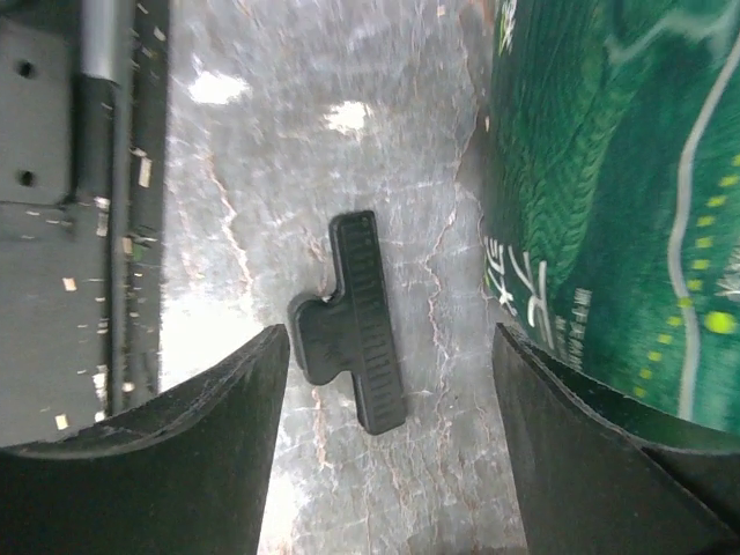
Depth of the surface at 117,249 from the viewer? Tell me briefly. I'd estimate 0.217 m.
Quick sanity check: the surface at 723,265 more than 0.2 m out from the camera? No.
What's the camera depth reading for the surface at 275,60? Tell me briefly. Around 0.209 m.
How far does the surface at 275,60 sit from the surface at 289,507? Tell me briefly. approx 0.203 m
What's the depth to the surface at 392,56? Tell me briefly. 0.212 m, roughly.
